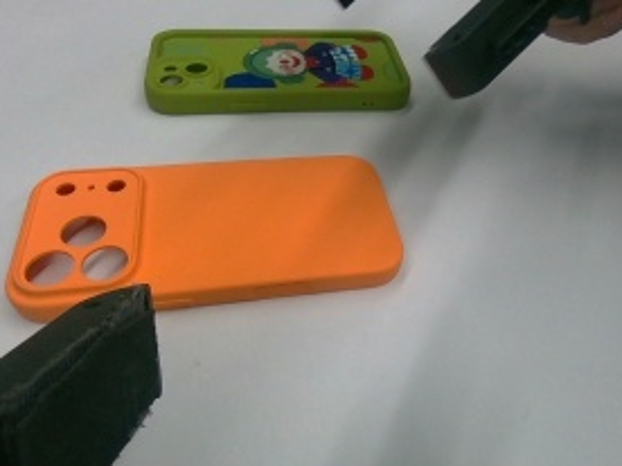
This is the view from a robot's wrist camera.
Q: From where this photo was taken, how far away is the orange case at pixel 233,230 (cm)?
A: 20.0
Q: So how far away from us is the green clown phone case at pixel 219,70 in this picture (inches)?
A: 10.9
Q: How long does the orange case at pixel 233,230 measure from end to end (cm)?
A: 14.8
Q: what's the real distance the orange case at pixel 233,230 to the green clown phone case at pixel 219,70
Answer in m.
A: 0.126
